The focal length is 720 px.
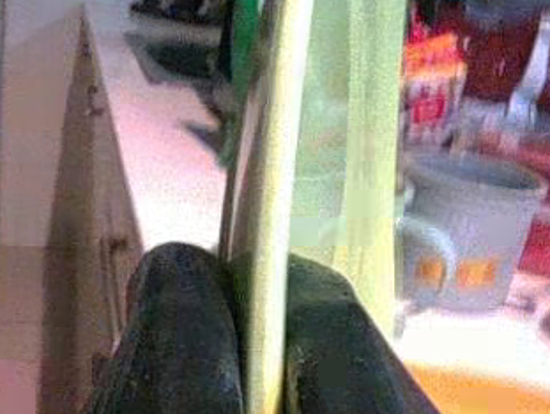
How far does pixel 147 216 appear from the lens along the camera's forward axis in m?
0.51

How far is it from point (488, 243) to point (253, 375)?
37.7 cm

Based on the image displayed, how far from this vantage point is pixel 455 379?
35.3 centimetres

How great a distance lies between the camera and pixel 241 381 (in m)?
0.07

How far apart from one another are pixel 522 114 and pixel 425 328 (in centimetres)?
23.9

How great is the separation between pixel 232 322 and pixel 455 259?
0.37 meters

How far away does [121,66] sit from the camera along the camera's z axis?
1014mm

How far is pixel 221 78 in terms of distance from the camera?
758 mm

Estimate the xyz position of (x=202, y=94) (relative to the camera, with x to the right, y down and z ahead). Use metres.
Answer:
(-0.094, -0.141, 0.908)

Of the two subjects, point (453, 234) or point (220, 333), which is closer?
point (220, 333)

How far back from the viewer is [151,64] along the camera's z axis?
104.8 cm

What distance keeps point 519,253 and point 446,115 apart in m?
0.16

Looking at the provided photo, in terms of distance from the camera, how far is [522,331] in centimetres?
43.4

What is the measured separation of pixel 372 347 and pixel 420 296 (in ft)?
1.25

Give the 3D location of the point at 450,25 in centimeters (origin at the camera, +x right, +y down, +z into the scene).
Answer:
(14.1, -14.8, 61.3)

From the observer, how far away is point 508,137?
0.57m

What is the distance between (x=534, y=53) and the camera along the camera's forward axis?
564 millimetres

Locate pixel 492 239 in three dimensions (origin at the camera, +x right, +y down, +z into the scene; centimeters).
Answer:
(12.1, 1.9, 42.4)
